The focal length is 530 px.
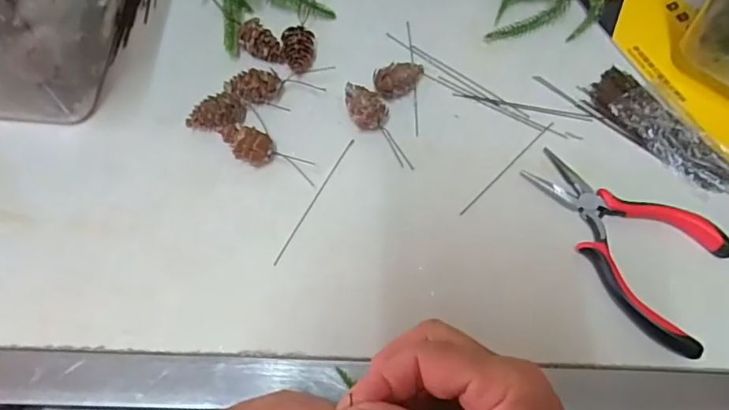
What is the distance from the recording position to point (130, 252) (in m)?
0.33

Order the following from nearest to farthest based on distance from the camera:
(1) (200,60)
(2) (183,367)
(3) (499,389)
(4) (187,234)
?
(3) (499,389) < (2) (183,367) < (4) (187,234) < (1) (200,60)

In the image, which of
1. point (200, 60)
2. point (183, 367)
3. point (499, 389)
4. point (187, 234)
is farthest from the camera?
point (200, 60)

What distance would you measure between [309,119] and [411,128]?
0.07 metres

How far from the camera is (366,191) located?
1.135 ft

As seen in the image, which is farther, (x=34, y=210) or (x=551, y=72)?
(x=551, y=72)

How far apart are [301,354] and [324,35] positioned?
0.23 metres

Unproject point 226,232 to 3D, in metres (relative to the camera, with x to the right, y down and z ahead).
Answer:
(-0.086, 0.018, 0.334)

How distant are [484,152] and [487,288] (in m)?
0.10

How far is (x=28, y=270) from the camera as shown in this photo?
1.045 feet

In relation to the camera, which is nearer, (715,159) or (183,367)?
(183,367)

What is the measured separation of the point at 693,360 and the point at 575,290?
2.91 inches

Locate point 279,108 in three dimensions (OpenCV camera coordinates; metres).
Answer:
(-0.059, -0.067, 0.370)

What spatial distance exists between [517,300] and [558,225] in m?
0.06

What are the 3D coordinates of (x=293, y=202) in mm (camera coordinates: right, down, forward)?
(-45, -2, 341)

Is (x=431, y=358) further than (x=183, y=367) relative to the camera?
No

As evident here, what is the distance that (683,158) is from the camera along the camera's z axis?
1.175ft

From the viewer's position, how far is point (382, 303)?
1.037 feet

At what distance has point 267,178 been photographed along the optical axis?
34.7 cm

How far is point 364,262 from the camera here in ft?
1.07

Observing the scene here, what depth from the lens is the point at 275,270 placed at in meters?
0.32

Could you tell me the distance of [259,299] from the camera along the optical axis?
31.8cm

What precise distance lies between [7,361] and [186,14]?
10.17 inches
